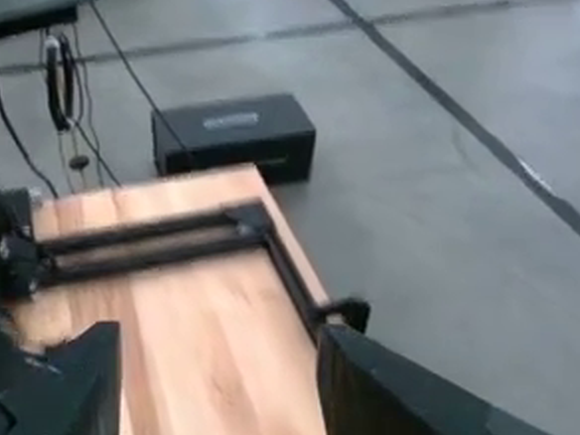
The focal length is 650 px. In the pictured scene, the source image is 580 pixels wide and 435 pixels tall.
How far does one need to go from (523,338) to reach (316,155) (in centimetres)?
98.2

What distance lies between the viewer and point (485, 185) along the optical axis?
2.512m

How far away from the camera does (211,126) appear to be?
2.209 metres

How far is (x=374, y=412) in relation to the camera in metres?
0.085

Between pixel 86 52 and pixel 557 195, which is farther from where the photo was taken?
pixel 86 52

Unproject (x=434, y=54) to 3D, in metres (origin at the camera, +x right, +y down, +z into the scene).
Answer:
(0.656, -0.769, 3.267)

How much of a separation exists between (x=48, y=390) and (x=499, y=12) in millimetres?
3911

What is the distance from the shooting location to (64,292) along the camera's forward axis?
78.2 centimetres

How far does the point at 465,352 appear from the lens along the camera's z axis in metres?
1.911

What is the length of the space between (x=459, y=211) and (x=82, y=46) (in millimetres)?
1911

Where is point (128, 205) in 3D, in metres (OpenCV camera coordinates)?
(-0.236, -0.018, 0.917)

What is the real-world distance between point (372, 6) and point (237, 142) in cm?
182.0

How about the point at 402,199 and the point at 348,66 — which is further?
the point at 348,66

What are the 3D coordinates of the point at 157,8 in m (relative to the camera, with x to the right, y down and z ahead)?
(-0.709, -1.115, 3.405)

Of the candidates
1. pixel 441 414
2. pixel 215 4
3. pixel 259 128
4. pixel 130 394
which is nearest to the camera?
pixel 441 414

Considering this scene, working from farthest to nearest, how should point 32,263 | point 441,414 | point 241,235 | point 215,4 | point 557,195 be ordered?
1. point 215,4
2. point 557,195
3. point 241,235
4. point 32,263
5. point 441,414

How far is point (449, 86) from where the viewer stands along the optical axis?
10.004 feet

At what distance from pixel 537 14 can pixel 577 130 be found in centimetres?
109.4

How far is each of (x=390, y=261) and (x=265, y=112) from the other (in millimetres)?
668

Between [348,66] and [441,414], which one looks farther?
[348,66]

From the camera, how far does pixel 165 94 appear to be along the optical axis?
277.7cm

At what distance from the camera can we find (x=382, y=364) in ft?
0.294

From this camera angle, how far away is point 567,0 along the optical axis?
385.1cm
